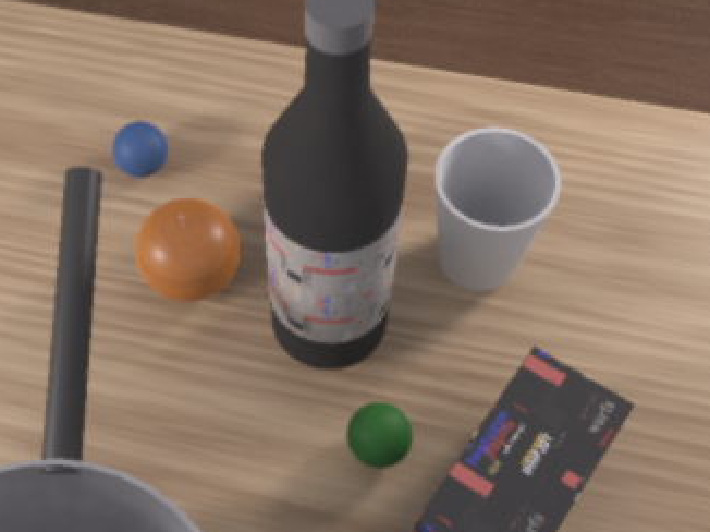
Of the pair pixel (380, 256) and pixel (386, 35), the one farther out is pixel (386, 35).
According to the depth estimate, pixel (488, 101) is 85.3 cm from the camera.
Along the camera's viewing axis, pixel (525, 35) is 204.0 cm out.
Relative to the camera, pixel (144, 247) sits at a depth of 72.3 cm.
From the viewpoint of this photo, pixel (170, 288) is 72.5 cm away.
